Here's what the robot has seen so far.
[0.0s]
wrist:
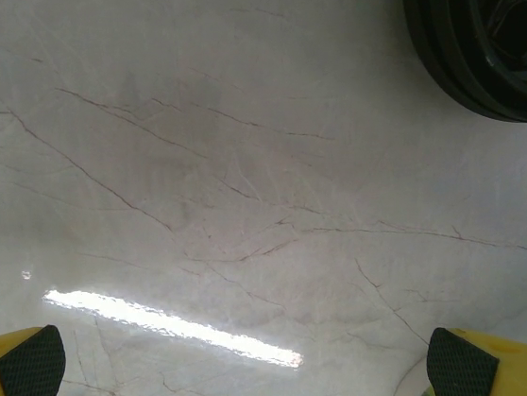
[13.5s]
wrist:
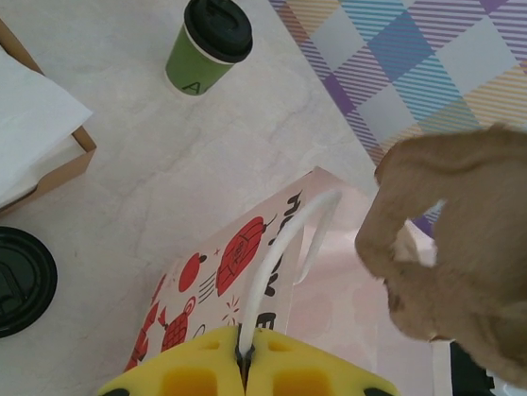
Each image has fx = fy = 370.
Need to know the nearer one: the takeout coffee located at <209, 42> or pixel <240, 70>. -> The takeout coffee located at <209, 42>
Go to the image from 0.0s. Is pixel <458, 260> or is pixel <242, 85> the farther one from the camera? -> Pixel <458, 260>
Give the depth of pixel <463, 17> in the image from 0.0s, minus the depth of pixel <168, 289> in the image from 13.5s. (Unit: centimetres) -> -24.5 centimetres
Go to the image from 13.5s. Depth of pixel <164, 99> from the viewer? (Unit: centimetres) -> Around 49.2 centimetres
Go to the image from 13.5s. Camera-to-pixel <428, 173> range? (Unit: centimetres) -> Around 12.6 centimetres
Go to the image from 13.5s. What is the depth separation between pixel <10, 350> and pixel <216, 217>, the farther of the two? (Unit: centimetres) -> Around 17.1 centimetres
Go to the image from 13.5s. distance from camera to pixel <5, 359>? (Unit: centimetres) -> Around 29.8 centimetres
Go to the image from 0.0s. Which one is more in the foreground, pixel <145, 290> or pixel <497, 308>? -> Pixel <145, 290>
